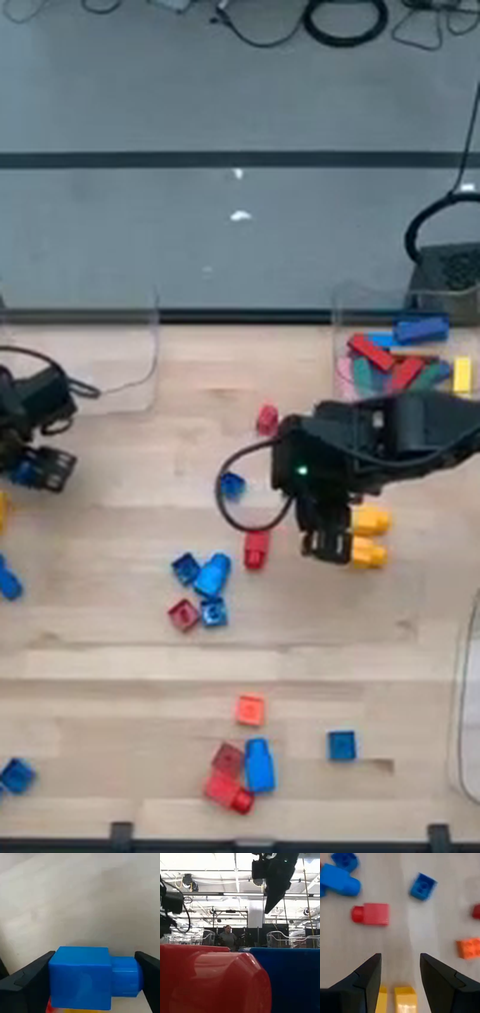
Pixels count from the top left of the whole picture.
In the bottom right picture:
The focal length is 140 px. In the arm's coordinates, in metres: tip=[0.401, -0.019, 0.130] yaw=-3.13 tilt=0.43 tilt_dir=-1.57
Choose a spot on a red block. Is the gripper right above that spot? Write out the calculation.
Red block: pixel (375, 914)
Going straight down, the gripper lands at: (392, 950)
Error right in the picture ≈ -0.026 m
Error up in the picture ≈ 0.054 m
Picture right, in the arm's axes = (cos(yaw), sin(yaw)) = (cos(-3.13), sin(-3.13)) = (-1.000, -0.012)
Picture up, in the arm's axes = (-sin(yaw), cos(yaw)) = (0.012, -1.000)
Move = error right × picture right + error up × picture up = -0.026 × (-1.000, -0.012) + 0.054 × (0.012, -1.000) = (0.027, -0.054) m
Target = tip + move = (0.401, -0.019) + (0.027, -0.054) = (0.428, -0.073) m
Distance to move = √(0.027² + (-0.054)²) = 0.060 m
Lined up (within 0.02 m)? 0.060 ≥ 0.02, so no
